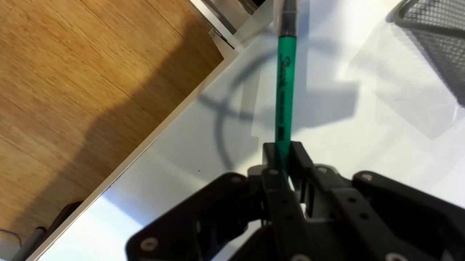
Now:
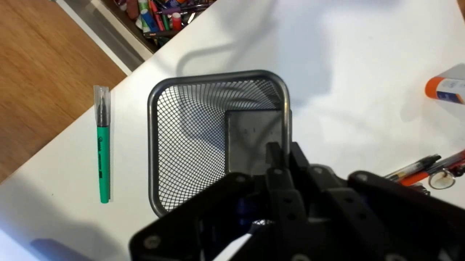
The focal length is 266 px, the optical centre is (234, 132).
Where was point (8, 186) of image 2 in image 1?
[144, 161]
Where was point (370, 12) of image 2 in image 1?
out of view
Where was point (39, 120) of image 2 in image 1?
[87, 94]
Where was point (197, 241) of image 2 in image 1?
on the gripper
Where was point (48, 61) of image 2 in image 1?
[88, 27]
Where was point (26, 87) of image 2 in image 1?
[69, 59]
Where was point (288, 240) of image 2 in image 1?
on the gripper
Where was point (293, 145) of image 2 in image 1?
on the gripper
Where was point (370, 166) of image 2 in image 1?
out of view
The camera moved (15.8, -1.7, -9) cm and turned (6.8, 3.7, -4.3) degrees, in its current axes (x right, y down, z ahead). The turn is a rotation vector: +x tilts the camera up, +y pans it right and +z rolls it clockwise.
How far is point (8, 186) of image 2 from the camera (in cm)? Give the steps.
Match in image 1: (144, 161)
Lens distortion: small
Corrected for the turn = (144, 161) rotated by (-6.8, -3.7, 4.3) degrees = (119, 187)
Shift in x = 119 - 8 = 111 px
Pixels from centre = 119 - 234 = -115 px
Depth = (focal length · move right - pixels from centre · move ahead) / shift = (266 · 15.8 - (-115) · (-9)) / 111 = (4202.8 - 1035) / 111 = 3167.8 / 111 = 28.5 cm
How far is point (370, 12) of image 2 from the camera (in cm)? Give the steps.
Match in image 1: out of view, so can't triangulate
Depth ≈ 29.5 cm
